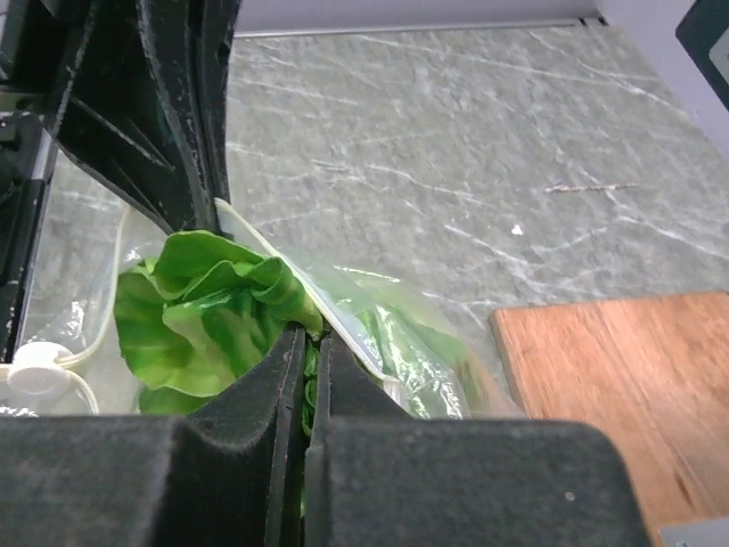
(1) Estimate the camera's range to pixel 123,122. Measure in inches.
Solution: Around 7.3 inches.
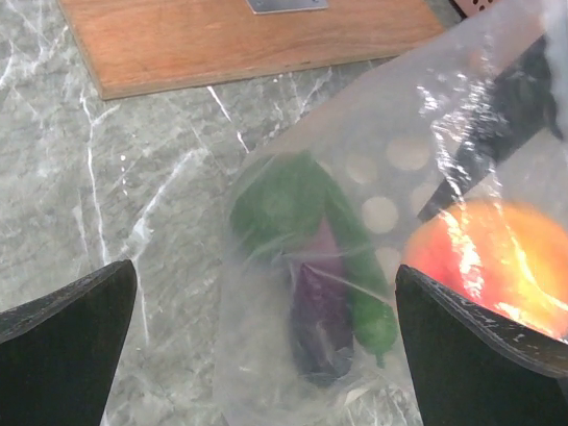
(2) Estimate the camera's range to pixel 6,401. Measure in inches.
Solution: Around 3.2 inches.
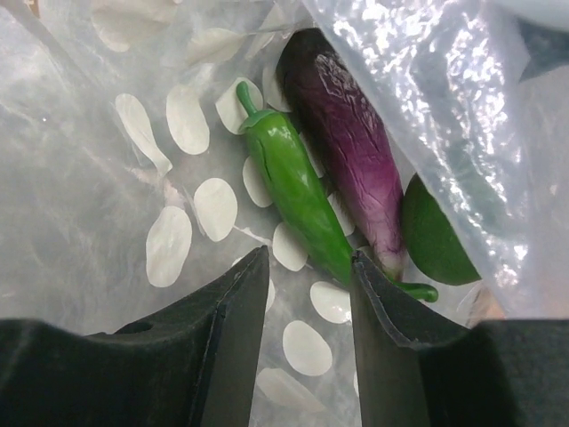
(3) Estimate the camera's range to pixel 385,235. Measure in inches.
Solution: Around 8.8 inches.
